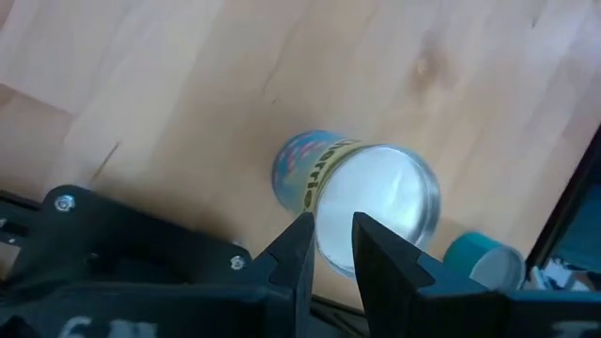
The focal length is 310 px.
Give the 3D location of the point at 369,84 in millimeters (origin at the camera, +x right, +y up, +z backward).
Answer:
(51, 68, -235)

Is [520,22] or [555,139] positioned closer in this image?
[520,22]

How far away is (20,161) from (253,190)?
14.2cm

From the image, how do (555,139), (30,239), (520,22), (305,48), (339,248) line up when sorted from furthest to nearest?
(555,139), (520,22), (305,48), (30,239), (339,248)

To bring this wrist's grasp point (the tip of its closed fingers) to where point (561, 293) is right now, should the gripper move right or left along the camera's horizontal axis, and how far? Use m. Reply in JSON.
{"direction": "right", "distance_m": 0.020}

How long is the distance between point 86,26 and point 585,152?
18.01 inches

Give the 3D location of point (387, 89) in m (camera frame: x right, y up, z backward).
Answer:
(0.067, 0.065, -0.240)

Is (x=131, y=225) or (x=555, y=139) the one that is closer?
(x=131, y=225)

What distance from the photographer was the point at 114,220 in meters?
0.18

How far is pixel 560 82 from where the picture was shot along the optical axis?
0.956 feet

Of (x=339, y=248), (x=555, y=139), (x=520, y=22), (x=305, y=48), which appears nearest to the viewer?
(x=339, y=248)

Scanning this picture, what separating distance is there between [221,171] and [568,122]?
34.4cm

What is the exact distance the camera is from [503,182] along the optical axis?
0.970 feet

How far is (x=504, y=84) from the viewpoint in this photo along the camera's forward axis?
0.894ft

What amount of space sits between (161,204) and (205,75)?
9.2 centimetres

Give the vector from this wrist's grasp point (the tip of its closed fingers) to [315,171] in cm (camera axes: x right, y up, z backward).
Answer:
(-0.4, 2.0, -4.2)

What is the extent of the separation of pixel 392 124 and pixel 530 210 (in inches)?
7.62

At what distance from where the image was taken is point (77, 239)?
172 millimetres

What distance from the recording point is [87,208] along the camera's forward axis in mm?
172

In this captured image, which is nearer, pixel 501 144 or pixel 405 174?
pixel 405 174

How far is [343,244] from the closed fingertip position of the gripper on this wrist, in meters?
0.04

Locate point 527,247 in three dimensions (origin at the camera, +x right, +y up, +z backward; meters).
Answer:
(0.241, -0.081, -0.323)

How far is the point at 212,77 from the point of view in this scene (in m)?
0.20

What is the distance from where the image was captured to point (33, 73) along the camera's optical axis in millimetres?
174

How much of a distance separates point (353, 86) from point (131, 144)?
0.527 ft

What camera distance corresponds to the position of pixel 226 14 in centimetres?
19.7

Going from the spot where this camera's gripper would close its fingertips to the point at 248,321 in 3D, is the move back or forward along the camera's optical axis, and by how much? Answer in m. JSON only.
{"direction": "back", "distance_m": 0.074}
